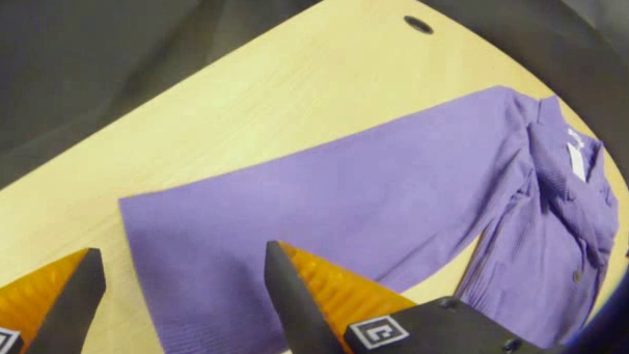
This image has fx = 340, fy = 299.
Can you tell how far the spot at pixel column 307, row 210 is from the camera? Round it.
Roughly 21 cm
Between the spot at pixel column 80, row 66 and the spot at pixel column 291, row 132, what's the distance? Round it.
Roughly 67 cm
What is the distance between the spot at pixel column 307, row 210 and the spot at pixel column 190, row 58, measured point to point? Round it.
Roughly 97 cm
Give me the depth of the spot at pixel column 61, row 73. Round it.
Roughly 55 cm
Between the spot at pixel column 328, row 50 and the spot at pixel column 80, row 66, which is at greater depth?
The spot at pixel column 80, row 66
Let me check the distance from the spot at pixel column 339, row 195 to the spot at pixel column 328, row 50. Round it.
Roughly 20 cm
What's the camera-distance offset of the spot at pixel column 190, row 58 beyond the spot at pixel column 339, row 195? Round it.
Roughly 74 cm
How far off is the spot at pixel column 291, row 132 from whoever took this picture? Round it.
Roughly 25 cm
